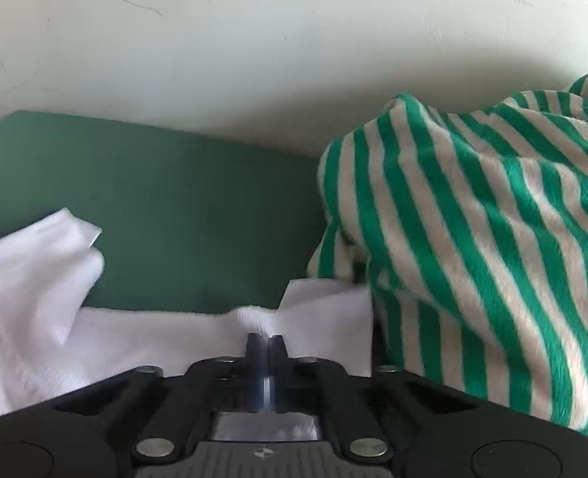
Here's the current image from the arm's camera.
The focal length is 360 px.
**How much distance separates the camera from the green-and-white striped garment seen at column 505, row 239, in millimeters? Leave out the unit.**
146

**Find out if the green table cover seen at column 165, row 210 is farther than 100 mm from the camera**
Yes.

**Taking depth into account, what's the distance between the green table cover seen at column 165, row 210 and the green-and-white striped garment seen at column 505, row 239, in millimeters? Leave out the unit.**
220

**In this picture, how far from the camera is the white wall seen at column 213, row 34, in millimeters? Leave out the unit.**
261

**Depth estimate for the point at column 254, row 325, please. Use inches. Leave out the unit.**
6.3

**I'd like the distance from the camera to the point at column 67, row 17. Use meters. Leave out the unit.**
0.272

